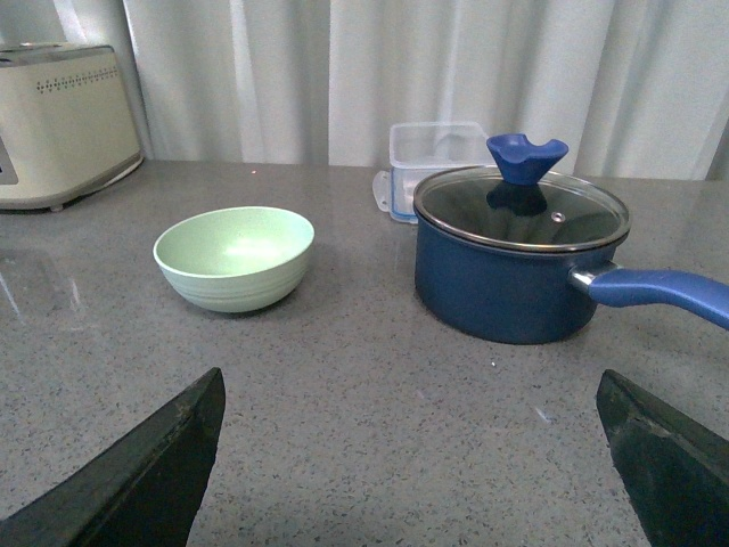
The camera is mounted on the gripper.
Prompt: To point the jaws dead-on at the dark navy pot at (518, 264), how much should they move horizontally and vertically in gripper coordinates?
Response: 0.09m right, then 0.07m down

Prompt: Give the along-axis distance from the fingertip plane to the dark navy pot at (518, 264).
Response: 0.19m

